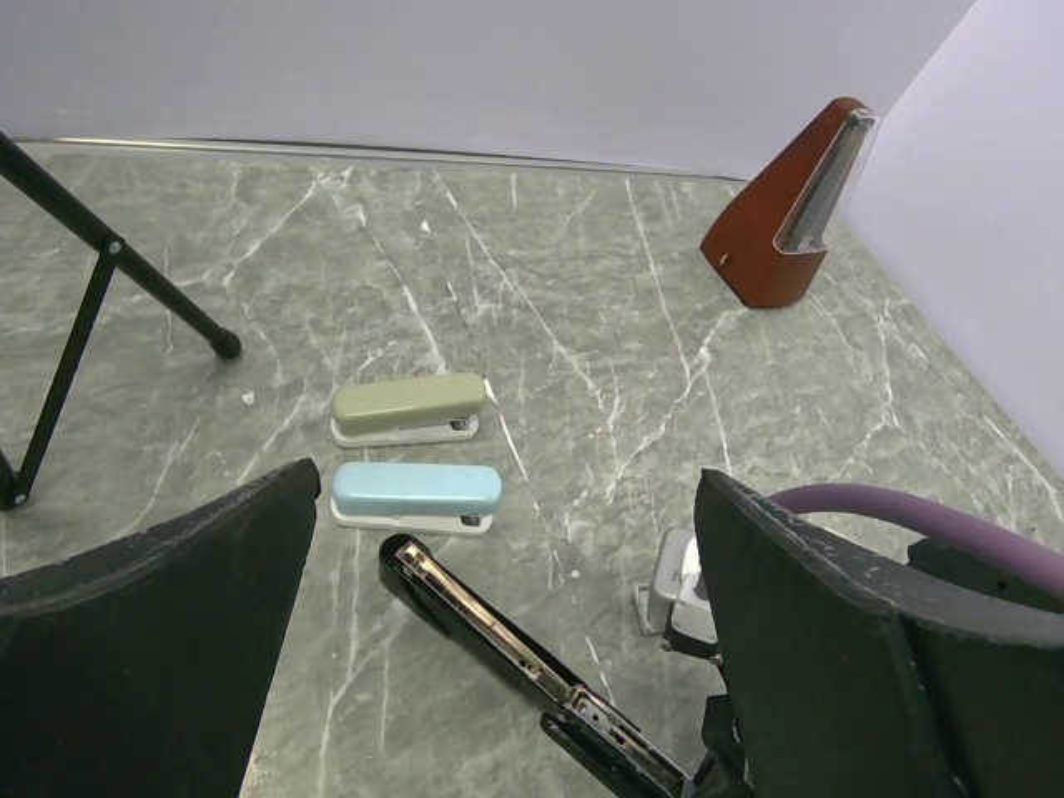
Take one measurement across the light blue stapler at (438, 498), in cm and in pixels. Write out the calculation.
True size ≈ 10.1 cm
Edges: (333, 492), (498, 502)
Apparent size = √((498 − 333)² + (502 − 492)²) = 165 px
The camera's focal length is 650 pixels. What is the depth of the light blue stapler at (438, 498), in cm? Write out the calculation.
Distance from the camera = focal length × true size ÷ apparent size = 650 × 10.1 ÷ 165 = 39.8 cm
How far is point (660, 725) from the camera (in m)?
0.40
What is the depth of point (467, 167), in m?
0.70
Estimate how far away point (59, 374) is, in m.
0.33
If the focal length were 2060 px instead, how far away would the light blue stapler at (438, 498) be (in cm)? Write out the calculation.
Distance from the camera = focal length × true size ÷ apparent size = 2060 × 10.1 ÷ 165 = 126.1 cm
